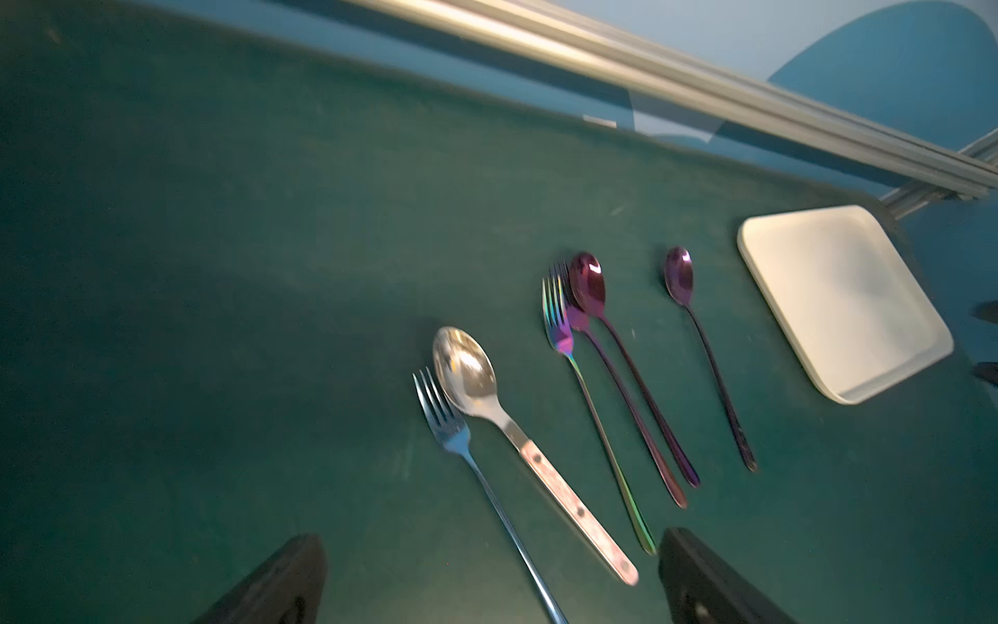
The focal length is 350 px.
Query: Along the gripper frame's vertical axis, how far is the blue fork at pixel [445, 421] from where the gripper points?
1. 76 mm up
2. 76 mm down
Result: 2.
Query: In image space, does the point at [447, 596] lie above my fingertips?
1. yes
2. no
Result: 2.
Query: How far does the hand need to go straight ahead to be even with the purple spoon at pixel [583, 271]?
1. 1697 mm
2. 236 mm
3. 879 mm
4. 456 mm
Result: 2.
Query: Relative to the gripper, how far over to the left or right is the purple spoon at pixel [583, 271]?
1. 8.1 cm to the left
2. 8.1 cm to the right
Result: 2.
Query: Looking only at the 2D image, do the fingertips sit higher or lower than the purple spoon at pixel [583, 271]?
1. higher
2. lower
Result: 2.
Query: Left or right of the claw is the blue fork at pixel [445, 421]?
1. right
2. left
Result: 2.
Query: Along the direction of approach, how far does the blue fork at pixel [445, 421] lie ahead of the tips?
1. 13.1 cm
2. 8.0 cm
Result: 1.
